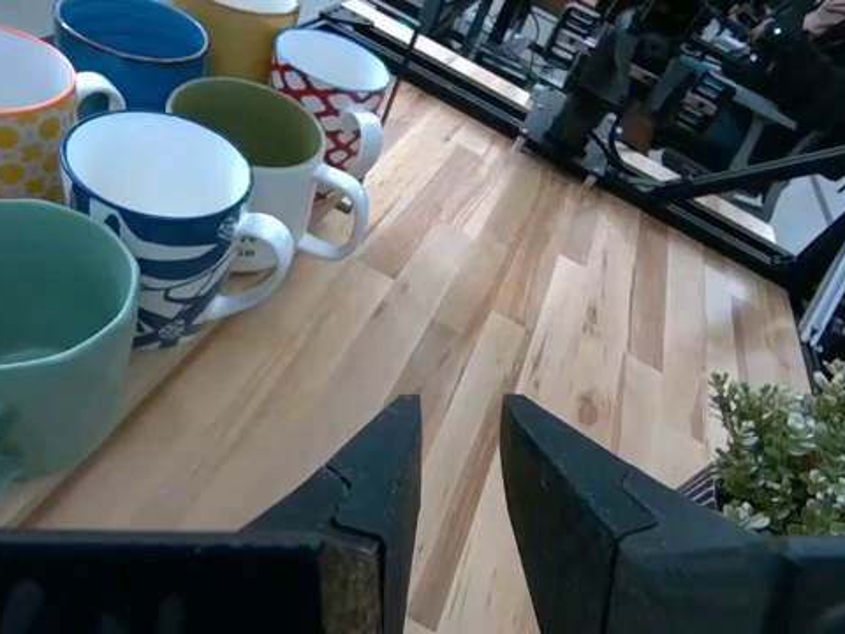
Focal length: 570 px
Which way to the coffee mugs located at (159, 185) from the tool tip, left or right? left
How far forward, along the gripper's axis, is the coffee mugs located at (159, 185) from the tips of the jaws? 16.8 centimetres
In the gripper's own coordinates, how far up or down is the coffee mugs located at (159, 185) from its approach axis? up by 2.6 centimetres
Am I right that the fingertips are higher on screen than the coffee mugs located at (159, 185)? no
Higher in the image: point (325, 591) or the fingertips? the fingertips
